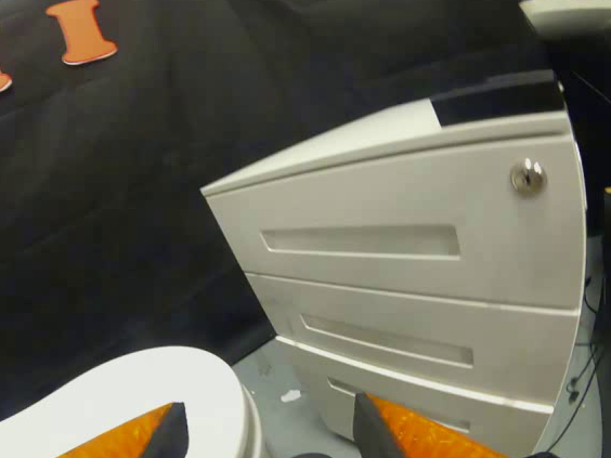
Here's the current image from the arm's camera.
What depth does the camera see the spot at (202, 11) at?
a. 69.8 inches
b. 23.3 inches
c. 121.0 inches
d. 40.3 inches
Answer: d. 40.3 inches
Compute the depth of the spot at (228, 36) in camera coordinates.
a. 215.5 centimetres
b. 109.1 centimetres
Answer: b. 109.1 centimetres
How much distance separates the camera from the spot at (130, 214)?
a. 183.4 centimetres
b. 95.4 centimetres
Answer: b. 95.4 centimetres
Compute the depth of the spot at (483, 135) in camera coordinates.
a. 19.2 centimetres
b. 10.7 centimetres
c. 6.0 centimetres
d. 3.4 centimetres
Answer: a. 19.2 centimetres
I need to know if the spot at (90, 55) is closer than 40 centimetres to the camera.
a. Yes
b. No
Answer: b. No
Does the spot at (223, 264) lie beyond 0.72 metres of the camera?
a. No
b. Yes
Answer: b. Yes
